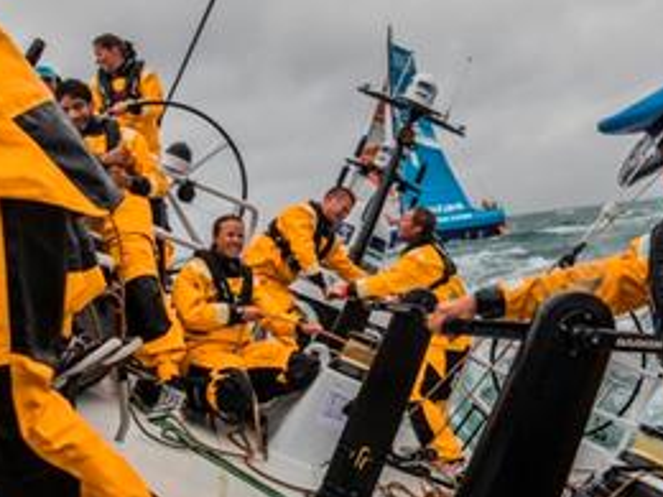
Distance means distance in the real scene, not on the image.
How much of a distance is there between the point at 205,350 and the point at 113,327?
1.04m

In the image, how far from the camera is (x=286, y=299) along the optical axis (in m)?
5.85

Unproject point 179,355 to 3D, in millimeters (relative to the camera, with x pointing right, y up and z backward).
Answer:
(-871, -633, -4315)

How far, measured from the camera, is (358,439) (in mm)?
2903

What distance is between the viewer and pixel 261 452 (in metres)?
3.62

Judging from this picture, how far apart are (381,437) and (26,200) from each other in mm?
2005

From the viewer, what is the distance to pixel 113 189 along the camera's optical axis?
4.58 feet

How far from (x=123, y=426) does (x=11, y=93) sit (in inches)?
55.2

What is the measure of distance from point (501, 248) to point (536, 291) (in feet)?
58.3

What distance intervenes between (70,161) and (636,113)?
2757 millimetres

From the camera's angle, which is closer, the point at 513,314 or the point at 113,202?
the point at 113,202

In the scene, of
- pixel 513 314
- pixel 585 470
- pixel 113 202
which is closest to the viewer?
pixel 113 202

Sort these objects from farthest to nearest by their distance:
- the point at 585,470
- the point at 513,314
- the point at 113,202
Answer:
1. the point at 585,470
2. the point at 513,314
3. the point at 113,202

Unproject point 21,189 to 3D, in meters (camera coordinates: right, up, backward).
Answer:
(-0.48, 0.09, -1.18)

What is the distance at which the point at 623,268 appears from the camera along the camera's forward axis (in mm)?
2323

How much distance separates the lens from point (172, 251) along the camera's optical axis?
20.7 feet

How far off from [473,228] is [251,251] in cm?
735

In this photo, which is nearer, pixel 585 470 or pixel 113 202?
pixel 113 202

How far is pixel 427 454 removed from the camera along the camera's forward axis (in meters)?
4.69

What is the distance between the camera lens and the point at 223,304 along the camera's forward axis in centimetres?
476

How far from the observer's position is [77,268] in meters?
1.60

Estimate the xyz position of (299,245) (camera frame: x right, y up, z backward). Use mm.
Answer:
(-236, 10, -5861)
